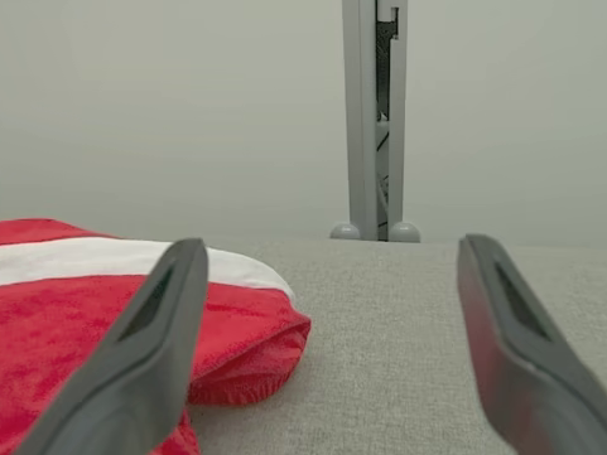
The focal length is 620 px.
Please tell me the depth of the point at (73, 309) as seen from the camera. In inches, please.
9.7 inches

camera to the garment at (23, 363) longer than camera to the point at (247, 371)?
no

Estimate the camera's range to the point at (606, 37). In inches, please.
23.5 inches

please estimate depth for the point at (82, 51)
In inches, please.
27.5 inches

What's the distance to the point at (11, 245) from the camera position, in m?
0.258 metres

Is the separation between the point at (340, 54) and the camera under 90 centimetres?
yes

